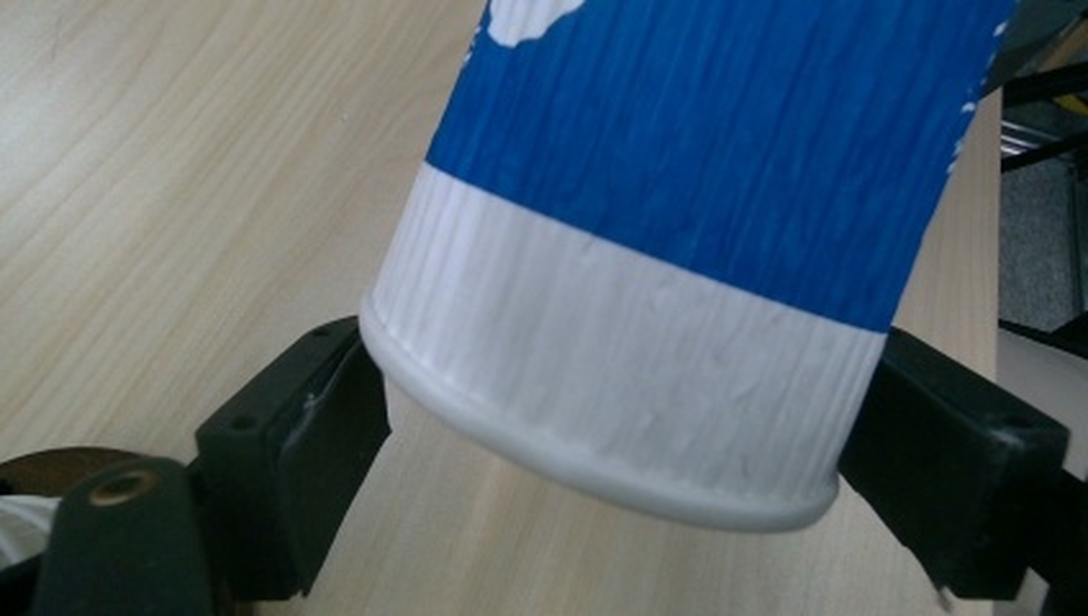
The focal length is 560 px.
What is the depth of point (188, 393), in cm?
18.5
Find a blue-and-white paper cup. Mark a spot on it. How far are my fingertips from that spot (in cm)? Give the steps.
Where the fingertips would meet: at (592, 345), depth: about 11.4 cm
Blue-and-white paper cup: at (632, 299), depth: about 6.3 cm
Ahead = object depth - fingertip depth = 6.3 - 11.4 = -5.1 cm
Right of the fingertips: about 0.0 cm
Down from the fingertips: about -0.9 cm
Distance = sqrt(ahead^2 + right^2 + down^2) = sqrt((-5.1)^2 + 0.0^2 + (-0.9)^2) = 5.2 cm
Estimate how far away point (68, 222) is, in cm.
20.5
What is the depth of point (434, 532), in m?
0.17
